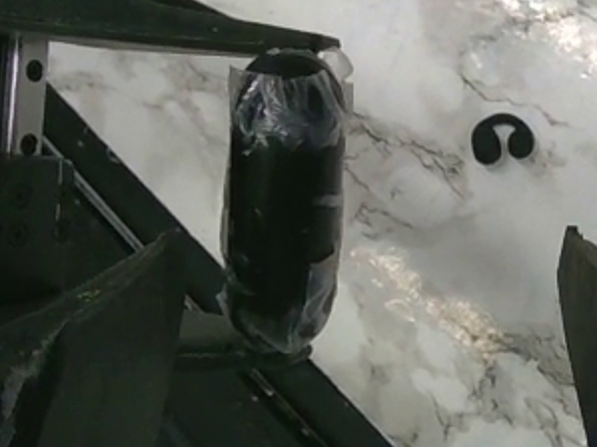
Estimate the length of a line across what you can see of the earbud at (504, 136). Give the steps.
Physical size ≈ 2.6 cm
Opposite edges: (472, 143), (531, 132)
Apparent size = √((531 − 472)² + (143 − 132)²) = 60 px
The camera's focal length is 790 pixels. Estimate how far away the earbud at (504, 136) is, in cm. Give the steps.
Depth = focal length × physical size ÷ apparent size = 790 × 2.6 ÷ 60 = 34.2 cm
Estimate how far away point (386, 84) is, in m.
0.370
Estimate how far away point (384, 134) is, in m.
0.368
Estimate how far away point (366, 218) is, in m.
0.367
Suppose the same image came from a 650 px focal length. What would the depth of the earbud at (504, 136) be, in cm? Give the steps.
Depth = focal length × physical size ÷ apparent size = 650 × 2.6 ÷ 60 = 28.2 cm
